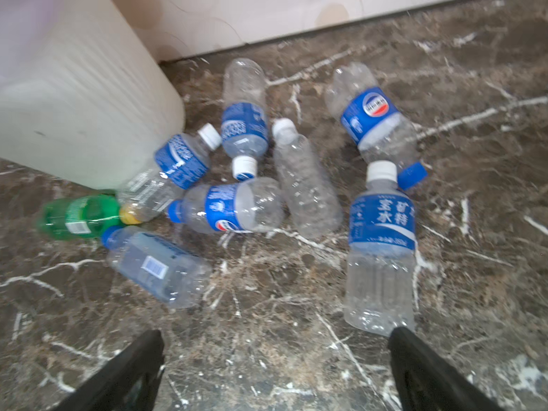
**Question:** Check: the white-capped bottle located at column 310, row 195 lies to the left of the end effector? Return JSON.
**Answer:** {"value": false}

**Question:** The green bottle located at column 70, row 219 is how far from the camera, in cm? Return JSON.
**Answer:** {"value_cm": 33.2}

**Question:** From the jaws, how far left or right is the green bottle located at column 70, row 219, in cm? Return JSON. Use signs: + is right.
**Answer:** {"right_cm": -28.9}

